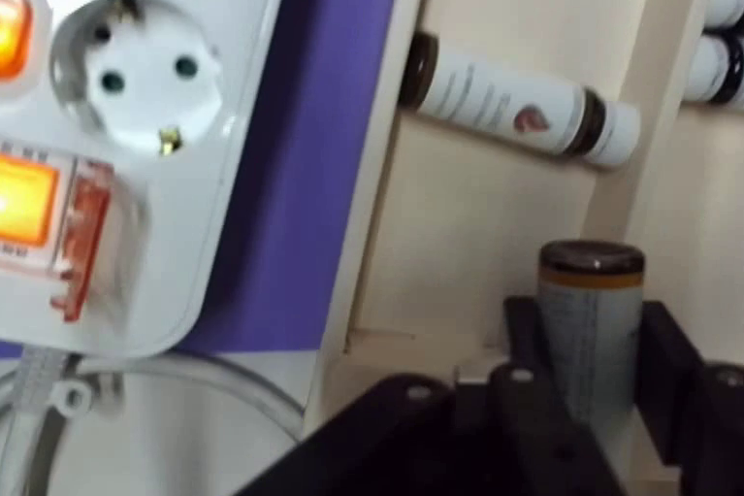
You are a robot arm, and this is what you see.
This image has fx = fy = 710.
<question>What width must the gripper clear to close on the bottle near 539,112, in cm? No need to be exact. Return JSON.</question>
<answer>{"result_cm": 2}</answer>
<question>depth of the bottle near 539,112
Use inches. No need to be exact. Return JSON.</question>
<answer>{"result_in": 9}</answer>
